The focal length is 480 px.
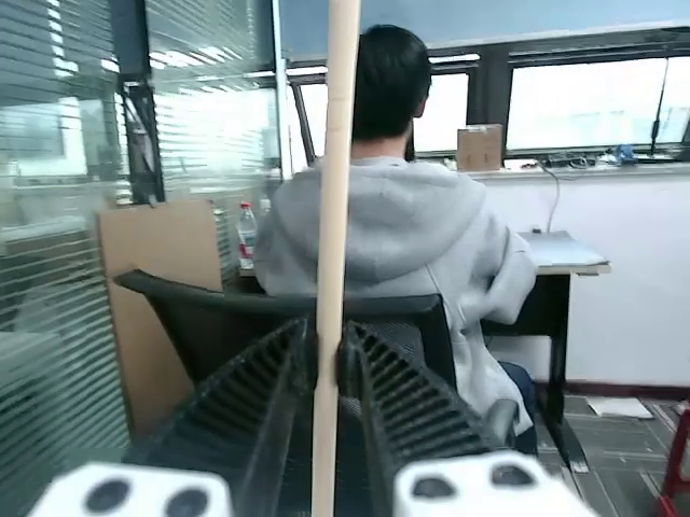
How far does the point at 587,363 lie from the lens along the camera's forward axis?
2.089 m

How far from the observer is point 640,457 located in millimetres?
1674

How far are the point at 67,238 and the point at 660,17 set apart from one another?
1.987 m

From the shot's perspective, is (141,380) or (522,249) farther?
(141,380)

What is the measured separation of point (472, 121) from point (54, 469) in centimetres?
179.4

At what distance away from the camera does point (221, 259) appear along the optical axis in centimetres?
145.5

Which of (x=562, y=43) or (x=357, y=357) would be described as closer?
(x=357, y=357)

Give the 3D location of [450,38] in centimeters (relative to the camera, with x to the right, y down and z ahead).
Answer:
(36.5, -85.7, 189.4)

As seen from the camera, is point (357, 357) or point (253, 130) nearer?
point (357, 357)

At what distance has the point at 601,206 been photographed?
1.926 metres

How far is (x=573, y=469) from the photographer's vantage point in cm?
161.2

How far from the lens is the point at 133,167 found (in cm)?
111.7

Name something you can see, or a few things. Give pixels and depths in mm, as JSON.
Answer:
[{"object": "wooden chopstick", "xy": [341, 162], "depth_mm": 119}]

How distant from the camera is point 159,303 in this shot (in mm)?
692

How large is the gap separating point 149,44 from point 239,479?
1320 millimetres

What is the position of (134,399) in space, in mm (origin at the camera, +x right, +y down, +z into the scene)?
(-506, 320, 1115)

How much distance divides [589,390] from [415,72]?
5.877 feet

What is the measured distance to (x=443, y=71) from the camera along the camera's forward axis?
1.985m
